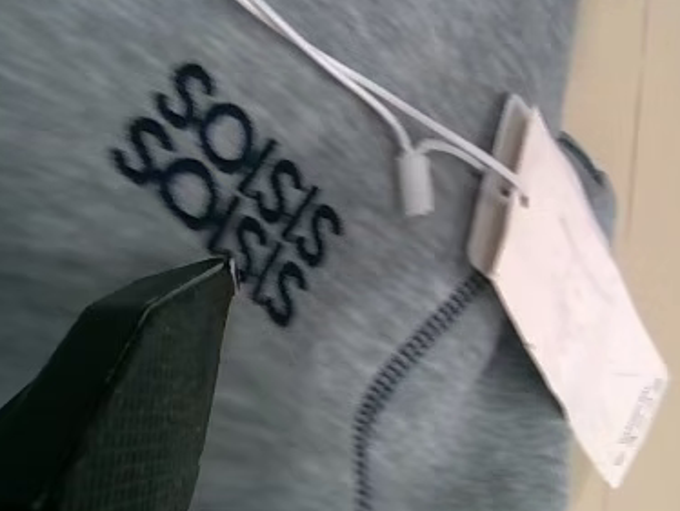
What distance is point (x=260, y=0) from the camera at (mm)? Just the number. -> 125
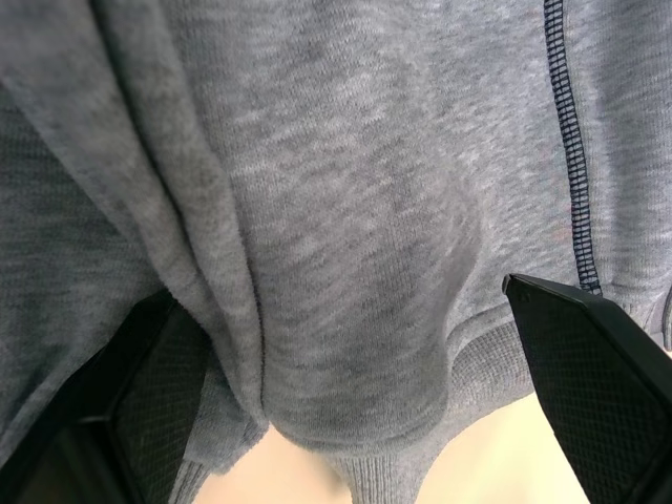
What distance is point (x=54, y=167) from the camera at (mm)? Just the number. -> 69
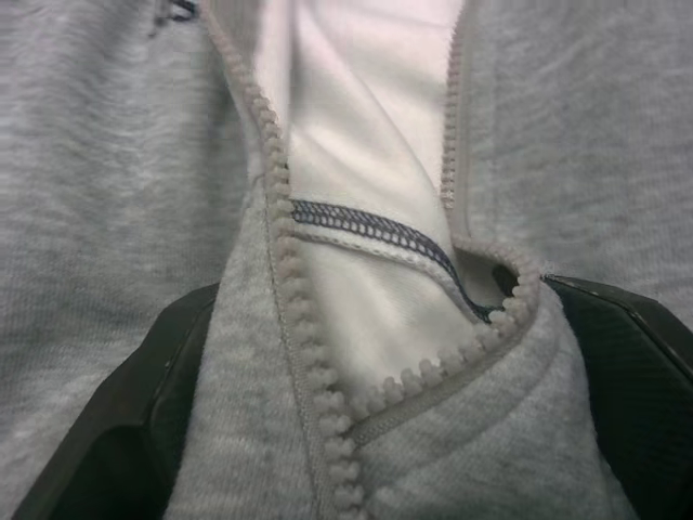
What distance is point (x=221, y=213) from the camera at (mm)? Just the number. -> 93
